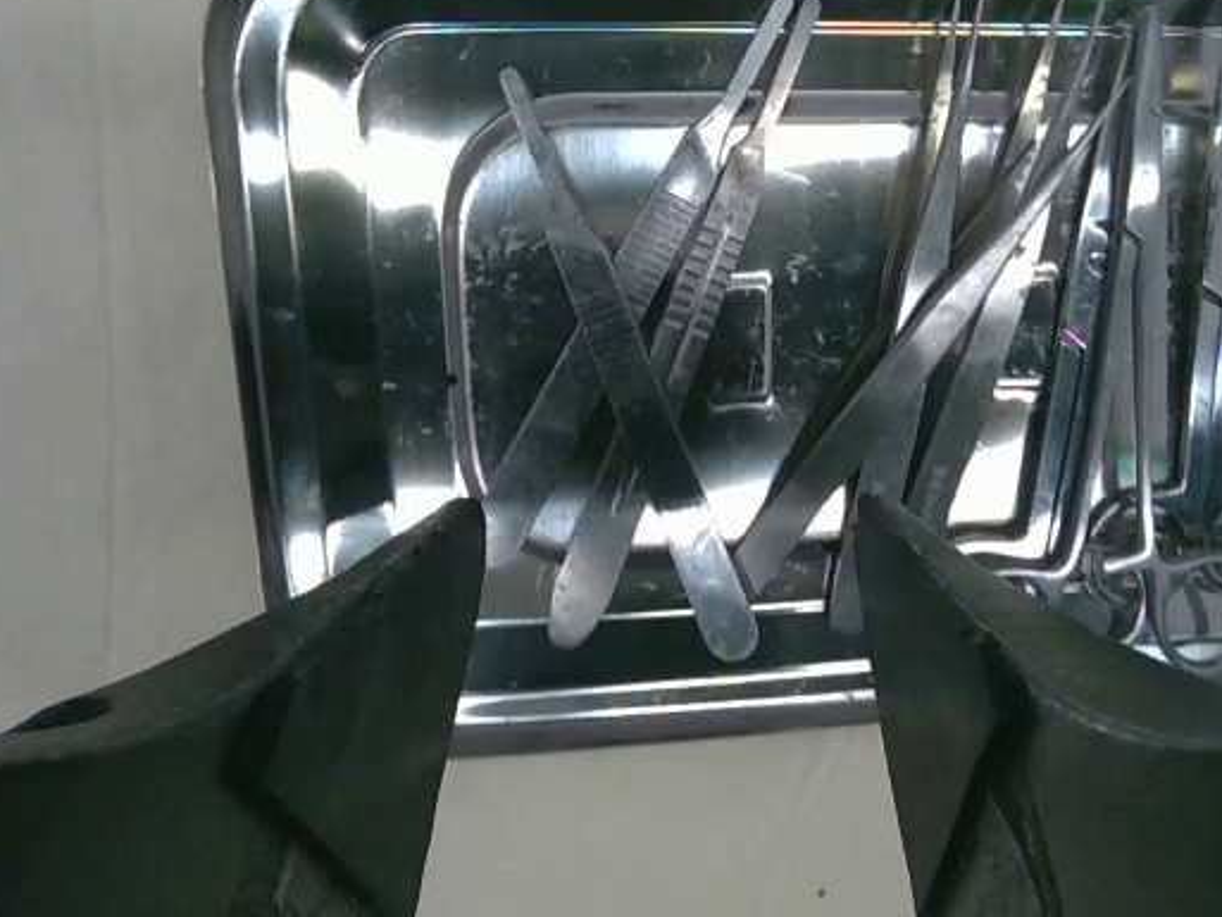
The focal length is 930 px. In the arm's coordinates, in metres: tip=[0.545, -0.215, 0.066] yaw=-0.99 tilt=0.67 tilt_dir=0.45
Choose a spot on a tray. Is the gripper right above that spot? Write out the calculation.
Tray: pixel (398, 298)
Where the gripper would land: (660, 442)
Gap right in the picture ≈ -0.049 m
Gap up in the picture ≈ 0.029 m
Picture right, in the arm's axes = (cos(yaw), sin(yaw)) = (cos(-0.99), sin(-0.99)) = (0.549, -0.836)
Picture up, in the arm's axes = (-sin(yaw), cos(yaw)) = (0.836, 0.549)
Move = gap right × picture right + gap up × picture up = -0.049 × (0.549, -0.836) + 0.029 × (0.836, 0.549) = (-0.003, 0.057) m
Goal = tip + move = (0.545, -0.215) + (-0.003, 0.057) = (0.542, -0.158) m
Distance to move = √((-0.003)² + 0.057²) = 0.057 m
Lined up (within 0.02 m)? 0.057 ≥ 0.02, so no
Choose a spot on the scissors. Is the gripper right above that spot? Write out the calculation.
Scissors: pixel (1180, 513)
Where the gripper would land: (660, 442)
Gap right in the picture ≈ 0.115 m
Gap up in the picture ≈ -0.019 m
Picture right, in the arm's axes = (cos(yaw), sin(yaw)) = (cos(-0.99), sin(-0.99)) = (0.549, -0.836)
Picture up, in the arm's axes = (-sin(yaw), cos(yaw)) = (0.836, 0.549)
Move = gap right × picture right + gap up × picture up = 0.115 × (0.549, -0.836) + (-0.019) × (0.836, 0.549) = (0.047, -0.107) m
Goal = tip + move = (0.545, -0.215) + (0.047, -0.107) = (0.592, -0.322) m
Distance to move = √(0.047² + (-0.107)²) = 0.117 m
Lined up (within 0.02 m)? 0.117 ≥ 0.02, so no
